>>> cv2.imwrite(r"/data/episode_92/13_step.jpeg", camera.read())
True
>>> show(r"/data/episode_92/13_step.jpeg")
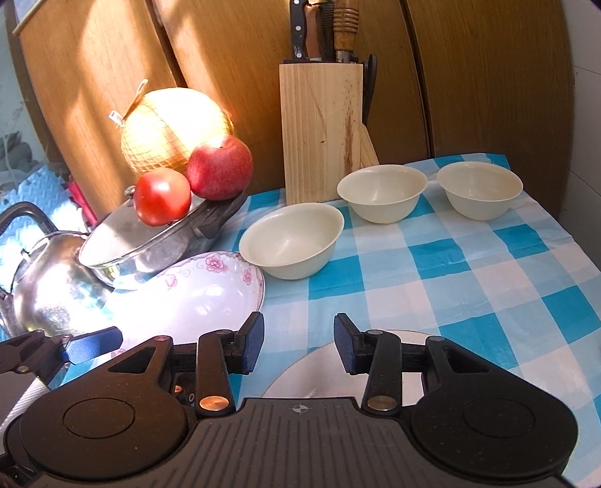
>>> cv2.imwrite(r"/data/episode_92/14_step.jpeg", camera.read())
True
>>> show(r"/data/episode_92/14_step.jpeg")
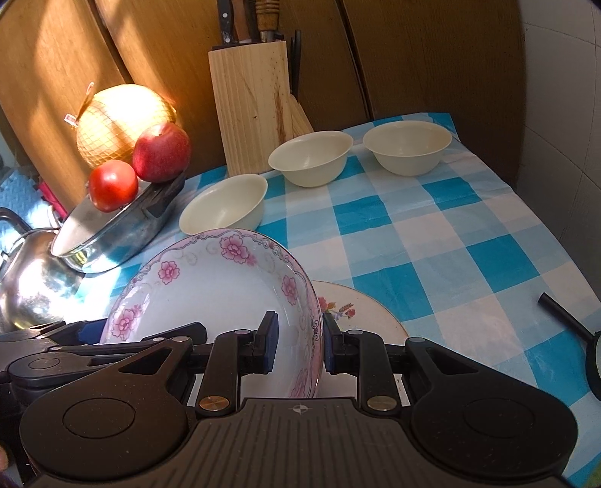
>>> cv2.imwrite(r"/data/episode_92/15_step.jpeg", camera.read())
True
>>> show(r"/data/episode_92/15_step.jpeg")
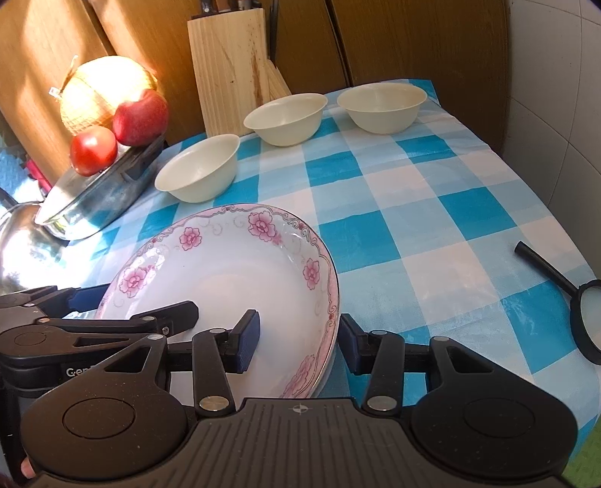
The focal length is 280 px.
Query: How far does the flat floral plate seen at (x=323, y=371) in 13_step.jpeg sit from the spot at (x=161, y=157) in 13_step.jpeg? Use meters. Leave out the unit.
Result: 0.316
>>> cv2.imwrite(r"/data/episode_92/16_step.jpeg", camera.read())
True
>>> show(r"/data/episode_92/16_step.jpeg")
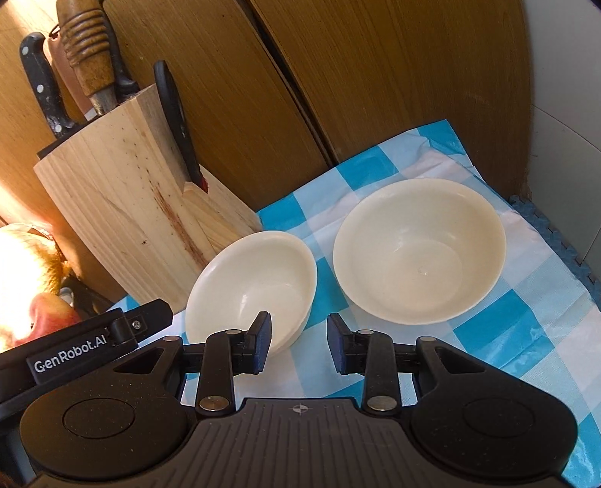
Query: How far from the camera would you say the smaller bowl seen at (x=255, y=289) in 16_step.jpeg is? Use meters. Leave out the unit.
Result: 0.243
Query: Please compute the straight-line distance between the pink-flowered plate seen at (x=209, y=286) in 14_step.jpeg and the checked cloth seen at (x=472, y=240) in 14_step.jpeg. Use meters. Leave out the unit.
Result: 0.235
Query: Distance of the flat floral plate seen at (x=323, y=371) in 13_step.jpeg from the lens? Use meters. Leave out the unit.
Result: 0.194
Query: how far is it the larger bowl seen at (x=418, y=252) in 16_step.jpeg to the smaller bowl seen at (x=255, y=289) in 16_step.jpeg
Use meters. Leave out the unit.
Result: 0.139
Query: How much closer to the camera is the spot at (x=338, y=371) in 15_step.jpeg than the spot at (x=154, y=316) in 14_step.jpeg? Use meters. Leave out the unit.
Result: 0.030
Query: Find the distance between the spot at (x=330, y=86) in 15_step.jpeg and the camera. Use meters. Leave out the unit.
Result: 0.465
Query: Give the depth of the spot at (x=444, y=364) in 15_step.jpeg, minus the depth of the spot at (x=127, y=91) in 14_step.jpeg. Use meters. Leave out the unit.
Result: -0.258
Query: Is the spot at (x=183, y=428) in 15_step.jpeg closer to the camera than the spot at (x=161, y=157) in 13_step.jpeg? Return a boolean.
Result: True
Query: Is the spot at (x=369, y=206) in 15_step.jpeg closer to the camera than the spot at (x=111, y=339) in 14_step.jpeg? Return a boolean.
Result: False
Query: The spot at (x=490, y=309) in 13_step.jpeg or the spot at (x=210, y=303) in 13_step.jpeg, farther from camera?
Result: spot at (x=210, y=303) in 13_step.jpeg
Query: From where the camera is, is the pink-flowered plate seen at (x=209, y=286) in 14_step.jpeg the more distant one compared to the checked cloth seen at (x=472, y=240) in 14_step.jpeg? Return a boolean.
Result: False
